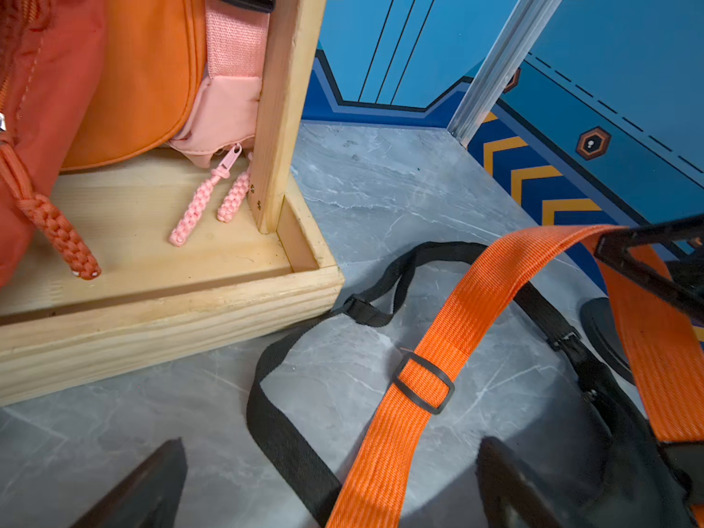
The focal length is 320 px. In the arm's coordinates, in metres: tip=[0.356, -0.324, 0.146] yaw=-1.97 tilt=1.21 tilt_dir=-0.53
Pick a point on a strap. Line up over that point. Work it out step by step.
Strap: at (419, 381)
Spot straight below the gripper: (262, 512)
Offset right in the image ≈ 0.110 m
Offset up in the image ≈ 0.082 m
Image right, in the arm's axes = (cos(yaw), sin(yaw)) = (cos(-1.97), sin(-1.97)) = (-0.389, -0.921)
Image up, in the arm's axes = (-sin(yaw), cos(yaw)) = (0.921, -0.389)
Move = offset right · image right + offset up · image up = 0.110 · (-0.389, -0.921) + 0.082 · (0.921, -0.389) = (0.033, -0.133) m
Goal = tip + move = (0.356, -0.324) + (0.033, -0.133) = (0.389, -0.457) m
Distance to move = √(0.033² + (-0.133)²) = 0.137 m
Lined up before the move (within 0.02 m)? 0.137 ≥ 0.02, so no
